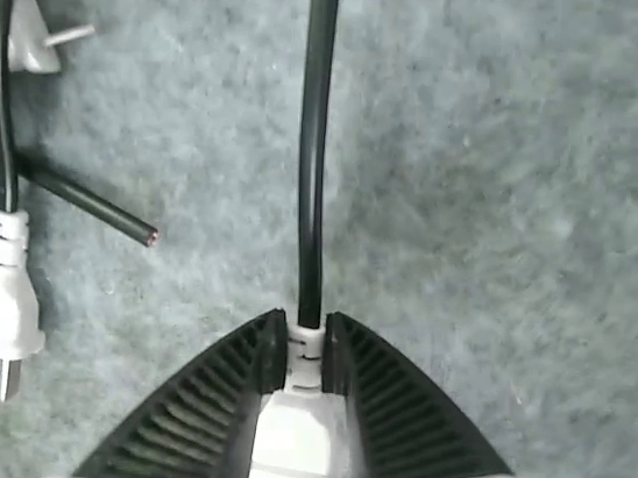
Does the white two-prong plug near (297,436) sit beyond the 6 cm mark from the camera?
A) Yes B) No
A) Yes
Compute the depth of the spot at (376,1) in camera coordinates.
A) 23.8 cm B) 12.8 cm C) 6.8 cm
B) 12.8 cm
please estimate depth for the spot at (115,176)
A) 14.2 cm B) 28.2 cm
A) 14.2 cm
Tell me the distance from the viewpoint to the spot at (425,351).
A) 9.7 cm B) 14.4 cm
B) 14.4 cm
